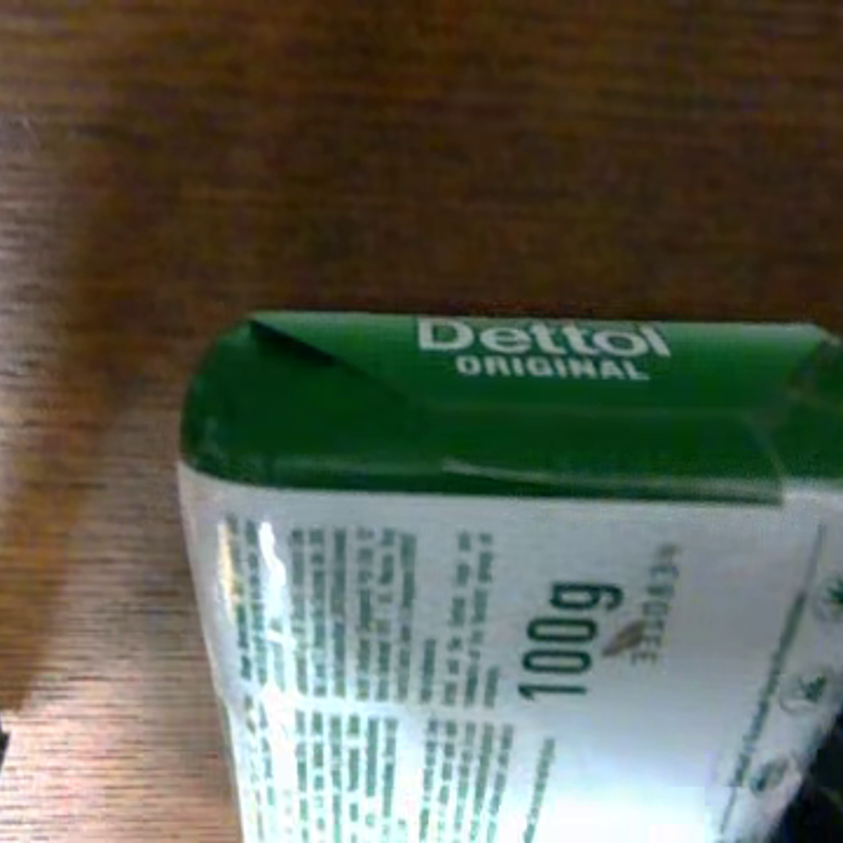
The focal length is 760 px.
To have my jaws aim straight at the soap pack at column 556, row 588, which way in my camera view: up or down?
up

is the soap pack at column 556, row 588 left of the jaws
Answer yes or no.
no

